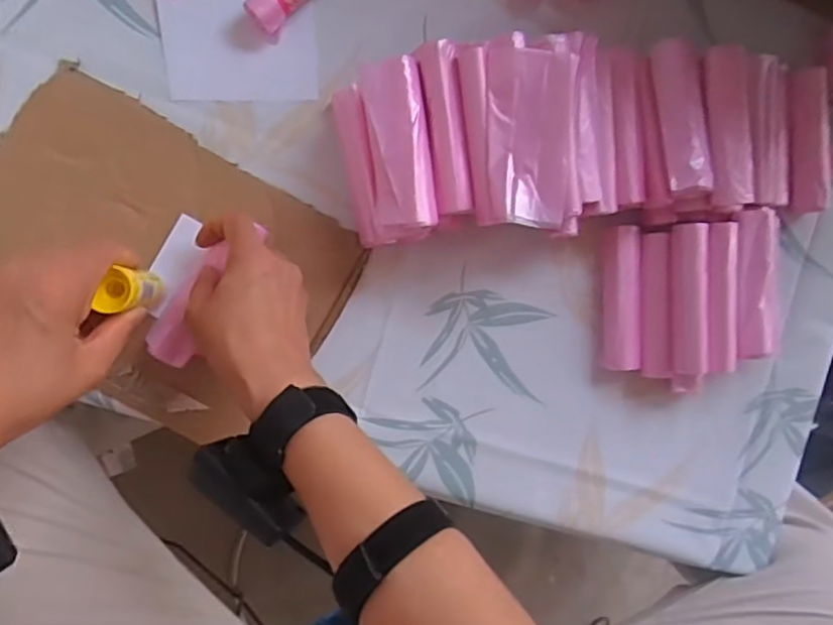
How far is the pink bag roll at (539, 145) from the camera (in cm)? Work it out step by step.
Opposite edges: (524, 40), (527, 226)
Physical size ≈ 13.2 cm
Size in pixels = √((527 - 524)² + (226 - 40)²) = 186 px
Focal length ≈ 630 px
Depth = focal length · physical size / size in pixels = 630 · 13.2 / 186 = 44.7 cm
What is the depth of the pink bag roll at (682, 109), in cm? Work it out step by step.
Opposite edges: (670, 39), (693, 196)
Physical size ≈ 12.3 cm
Size in pixels = √((693 - 670)² + (196 - 39)²) = 159 px
Depth = focal length · physical size / size in pixels = 630 · 12.3 / 159 = 48.7 cm
